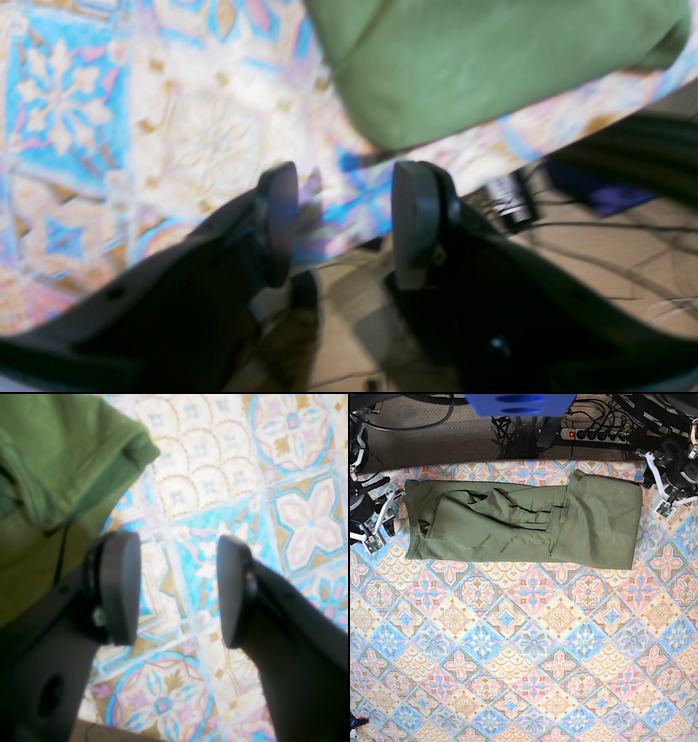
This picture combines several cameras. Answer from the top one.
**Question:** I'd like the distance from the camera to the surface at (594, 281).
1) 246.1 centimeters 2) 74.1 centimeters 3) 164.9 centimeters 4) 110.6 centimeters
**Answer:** 4

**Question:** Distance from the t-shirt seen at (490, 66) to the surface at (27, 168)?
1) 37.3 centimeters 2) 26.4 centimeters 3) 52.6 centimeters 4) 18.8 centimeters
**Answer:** 2

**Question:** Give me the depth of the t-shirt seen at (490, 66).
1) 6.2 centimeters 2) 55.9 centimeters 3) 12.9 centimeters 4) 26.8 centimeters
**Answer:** 3

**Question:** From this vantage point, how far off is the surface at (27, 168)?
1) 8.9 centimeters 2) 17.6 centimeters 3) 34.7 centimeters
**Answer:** 2

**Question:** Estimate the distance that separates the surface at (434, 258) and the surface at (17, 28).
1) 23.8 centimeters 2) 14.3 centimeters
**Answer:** 1

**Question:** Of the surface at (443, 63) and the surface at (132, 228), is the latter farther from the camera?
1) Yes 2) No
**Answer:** 1

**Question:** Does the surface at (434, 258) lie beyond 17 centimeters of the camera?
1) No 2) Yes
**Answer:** 1

